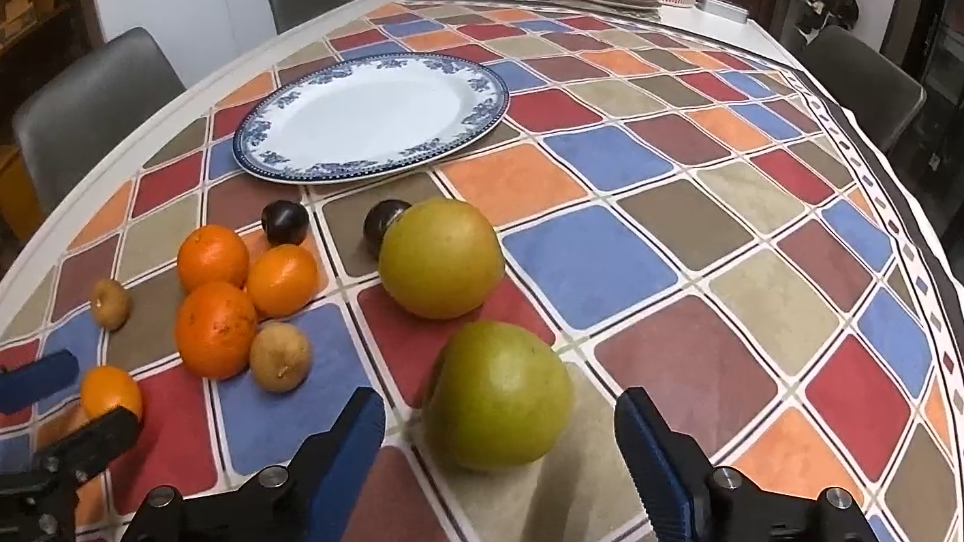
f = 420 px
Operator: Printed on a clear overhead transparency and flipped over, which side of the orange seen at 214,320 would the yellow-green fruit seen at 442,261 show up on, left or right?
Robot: Left.
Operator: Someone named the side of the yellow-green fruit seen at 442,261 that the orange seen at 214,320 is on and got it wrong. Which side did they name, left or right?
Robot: Right.
